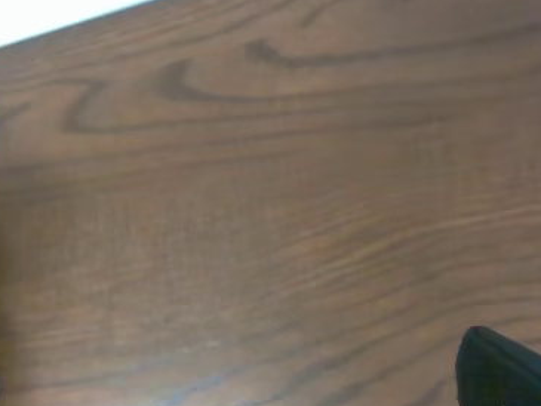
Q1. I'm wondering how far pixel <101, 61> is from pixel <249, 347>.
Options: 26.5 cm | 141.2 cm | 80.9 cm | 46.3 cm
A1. 26.5 cm

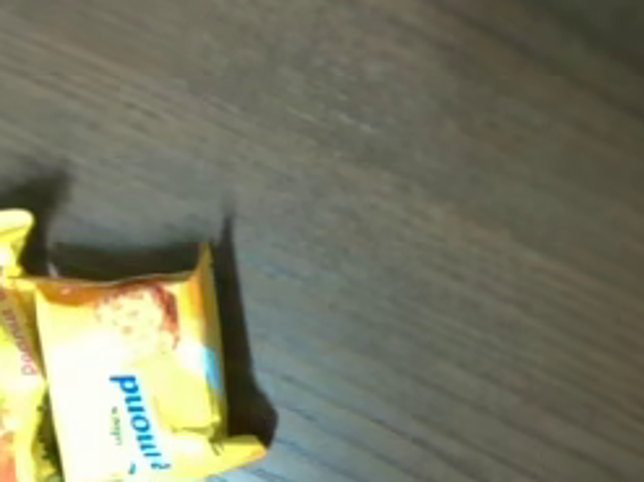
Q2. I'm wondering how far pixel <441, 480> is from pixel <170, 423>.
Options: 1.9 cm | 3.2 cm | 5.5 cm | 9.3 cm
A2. 9.3 cm

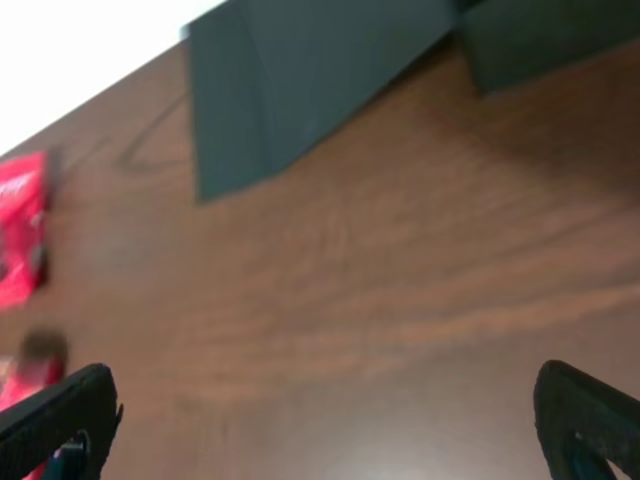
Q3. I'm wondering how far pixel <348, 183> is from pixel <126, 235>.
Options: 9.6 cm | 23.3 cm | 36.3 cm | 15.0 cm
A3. 23.3 cm

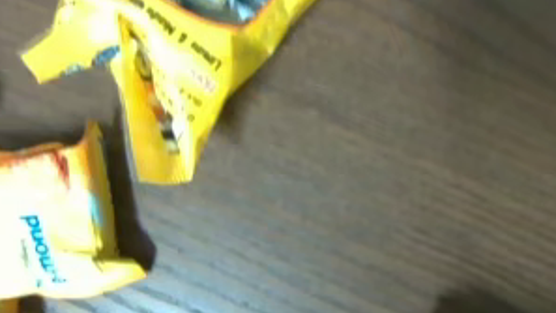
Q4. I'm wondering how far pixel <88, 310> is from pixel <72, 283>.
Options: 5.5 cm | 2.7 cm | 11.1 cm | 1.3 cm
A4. 2.7 cm

